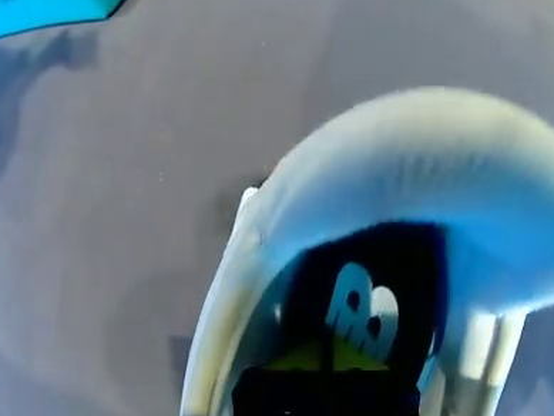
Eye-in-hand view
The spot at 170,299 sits 0.13 metres from the camera.
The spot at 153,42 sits 0.15 metres from the camera.
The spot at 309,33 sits 0.15 metres from the camera.
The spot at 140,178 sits 0.14 metres from the camera.
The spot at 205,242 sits 0.14 metres from the camera.
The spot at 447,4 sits 0.16 metres from the camera.
